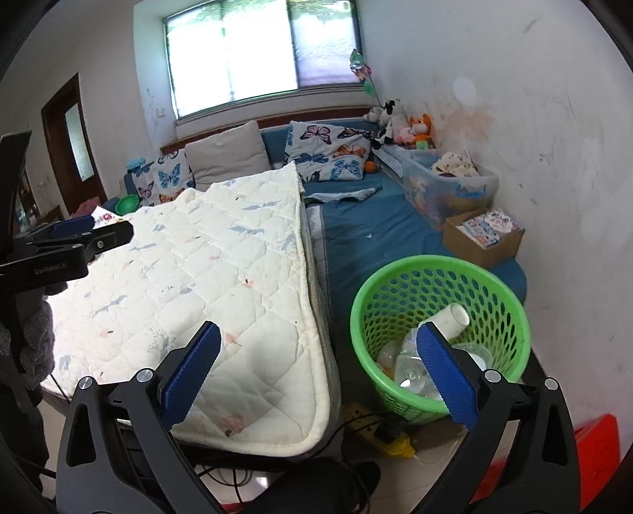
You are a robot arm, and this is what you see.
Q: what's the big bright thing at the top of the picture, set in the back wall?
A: window
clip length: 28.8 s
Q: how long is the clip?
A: 28.8 seconds
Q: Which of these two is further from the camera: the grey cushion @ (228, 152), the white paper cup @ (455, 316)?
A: The grey cushion.
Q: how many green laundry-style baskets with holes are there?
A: there is one green basket.
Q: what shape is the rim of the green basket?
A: round, like a circle
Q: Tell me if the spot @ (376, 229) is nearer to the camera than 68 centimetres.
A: No.
